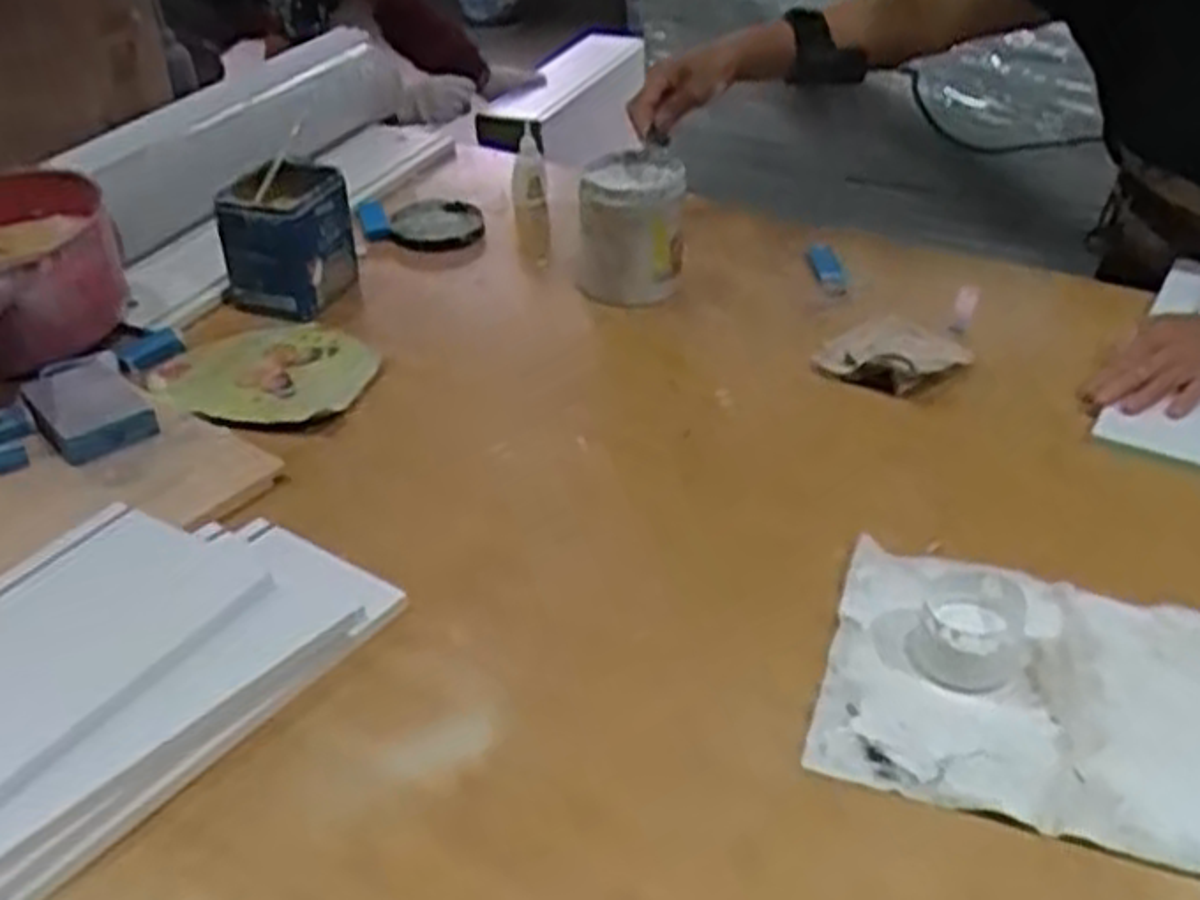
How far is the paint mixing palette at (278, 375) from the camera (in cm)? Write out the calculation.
Edge pixels: (150, 373), (377, 373)
True span ≈ 19.9 cm
Span in the image = 377 - 150 = 227 px
Focal length ≈ 1180 px
Depth = focal length · true span / span in the image = 1180 · 19.9 / 227 = 103.4 cm
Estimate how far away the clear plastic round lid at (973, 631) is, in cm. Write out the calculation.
Edge pixels: (966, 569), (966, 693)
True span ≈ 7.6 cm
Span in the image = 693 - 569 = 124 px
Depth = focal length · true span / span in the image = 1180 · 7.6 / 124 = 72.3 cm
